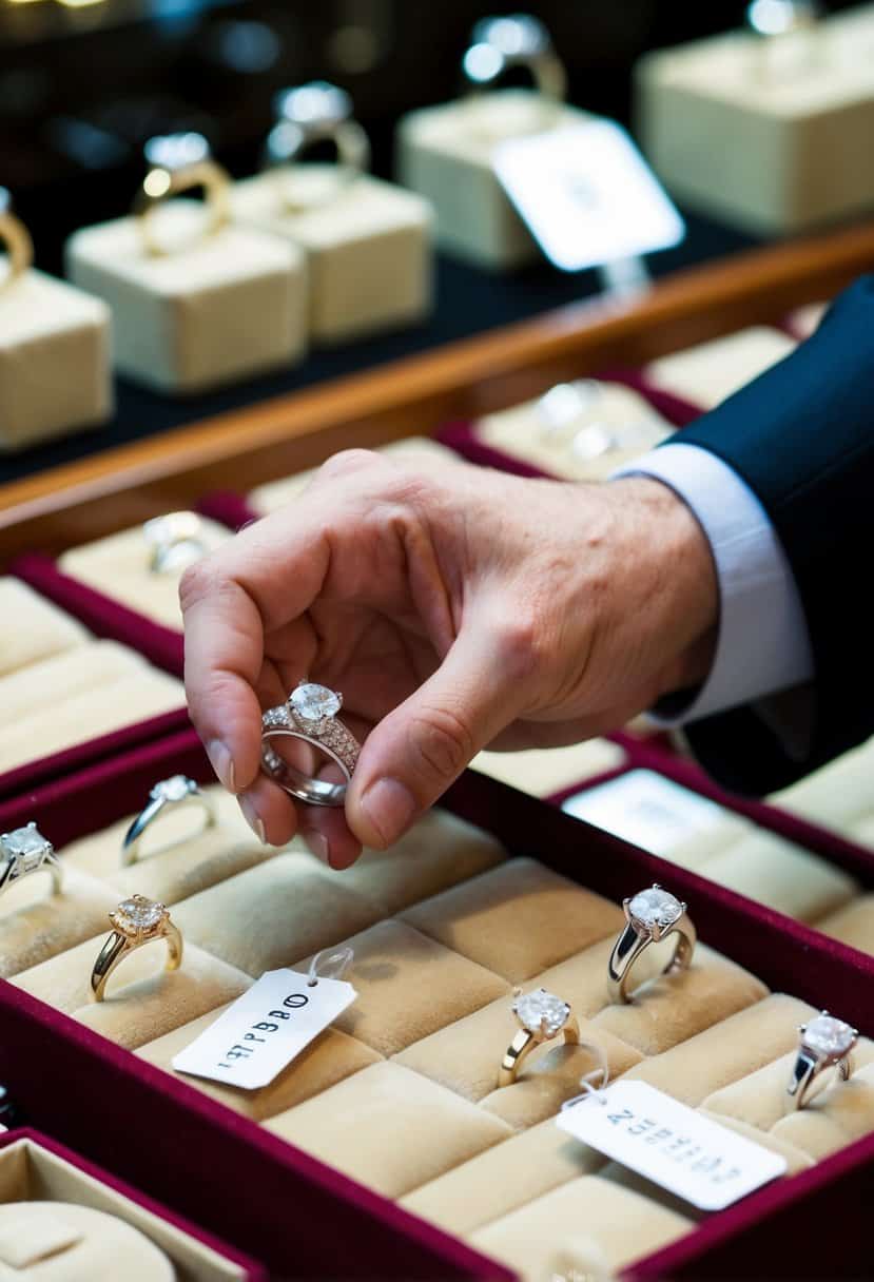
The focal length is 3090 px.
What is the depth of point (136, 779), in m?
0.654
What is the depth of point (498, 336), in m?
0.870
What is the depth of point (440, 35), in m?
1.001
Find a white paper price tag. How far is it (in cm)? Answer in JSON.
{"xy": [672, 1144], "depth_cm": 55.8}
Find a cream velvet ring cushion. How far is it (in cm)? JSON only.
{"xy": [391, 1127], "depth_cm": 56.7}
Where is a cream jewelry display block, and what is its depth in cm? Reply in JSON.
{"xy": [195, 302], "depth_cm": 82.0}
